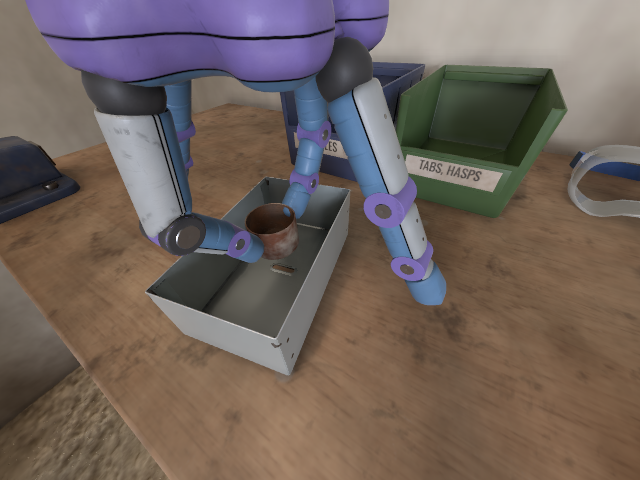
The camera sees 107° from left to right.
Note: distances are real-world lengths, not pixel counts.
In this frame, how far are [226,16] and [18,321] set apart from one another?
4.329ft

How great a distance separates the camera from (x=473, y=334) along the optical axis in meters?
0.192

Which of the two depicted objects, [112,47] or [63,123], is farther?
[63,123]

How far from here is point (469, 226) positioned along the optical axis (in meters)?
0.288

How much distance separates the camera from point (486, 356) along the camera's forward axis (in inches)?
7.05

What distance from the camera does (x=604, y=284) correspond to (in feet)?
0.726

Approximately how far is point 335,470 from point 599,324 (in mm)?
236

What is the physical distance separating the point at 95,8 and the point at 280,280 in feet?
0.669

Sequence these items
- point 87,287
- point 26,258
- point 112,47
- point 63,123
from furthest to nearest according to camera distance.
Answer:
point 63,123
point 26,258
point 87,287
point 112,47

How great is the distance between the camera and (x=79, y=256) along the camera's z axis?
27.4cm

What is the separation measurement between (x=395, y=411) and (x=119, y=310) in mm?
249

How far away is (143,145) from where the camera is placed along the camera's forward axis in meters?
0.087

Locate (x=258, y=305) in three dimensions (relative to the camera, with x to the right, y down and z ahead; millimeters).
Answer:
(-56, 60, 217)

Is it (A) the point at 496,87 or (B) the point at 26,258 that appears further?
(A) the point at 496,87

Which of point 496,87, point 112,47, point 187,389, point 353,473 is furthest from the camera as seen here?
point 496,87

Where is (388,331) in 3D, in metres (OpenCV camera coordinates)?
(0.057, 0.076, 0.196)

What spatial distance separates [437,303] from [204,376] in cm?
17.3

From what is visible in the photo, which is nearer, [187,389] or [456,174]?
[187,389]

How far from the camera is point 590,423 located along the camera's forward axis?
14.8 cm

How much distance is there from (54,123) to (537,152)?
1189 millimetres

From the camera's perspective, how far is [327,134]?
19.9 centimetres

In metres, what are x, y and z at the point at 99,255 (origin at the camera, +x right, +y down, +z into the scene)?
(-0.255, 0.018, 0.274)

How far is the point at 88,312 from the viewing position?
219 millimetres
